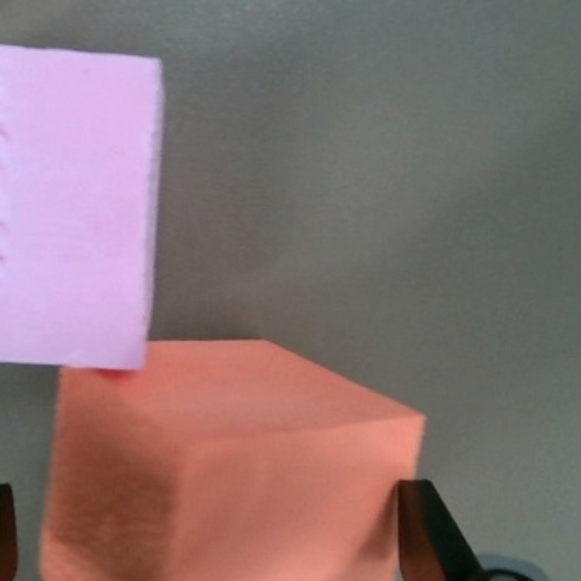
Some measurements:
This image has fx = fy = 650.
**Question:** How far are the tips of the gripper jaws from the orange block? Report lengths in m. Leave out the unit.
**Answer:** 0.04

